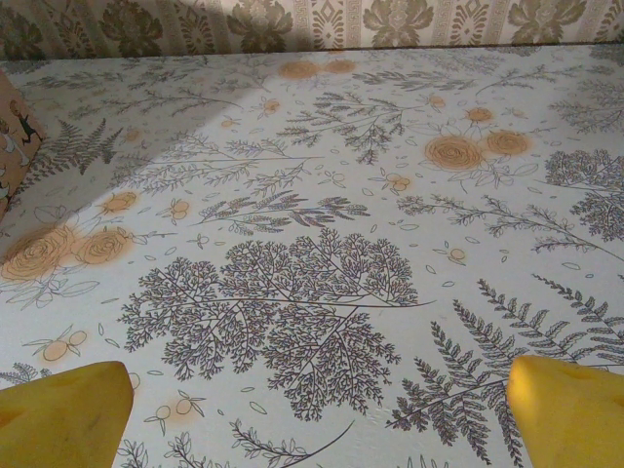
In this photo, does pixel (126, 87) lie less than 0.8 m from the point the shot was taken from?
yes
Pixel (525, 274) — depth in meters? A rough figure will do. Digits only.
0.20
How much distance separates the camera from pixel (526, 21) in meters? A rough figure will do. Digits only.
0.37
